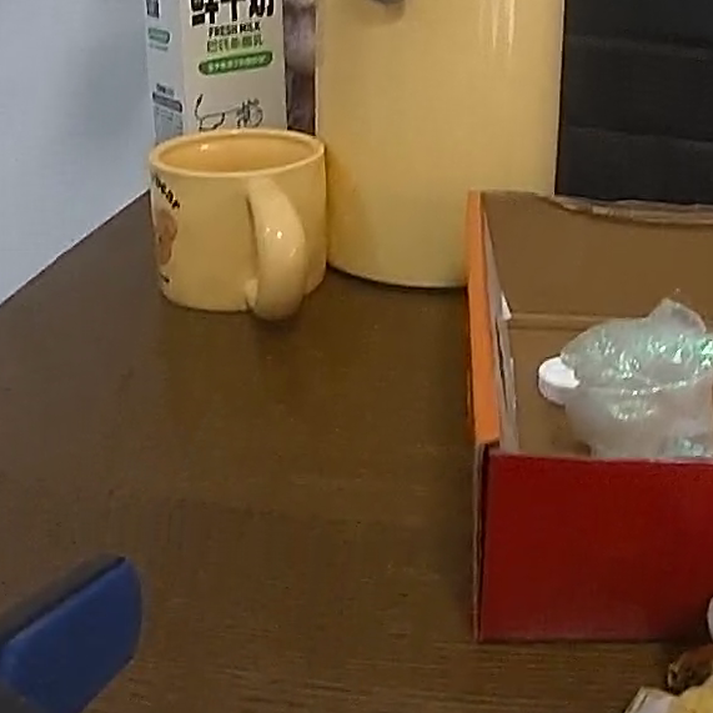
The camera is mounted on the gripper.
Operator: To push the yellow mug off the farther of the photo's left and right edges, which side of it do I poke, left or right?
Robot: left
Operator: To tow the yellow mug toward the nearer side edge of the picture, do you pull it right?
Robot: no
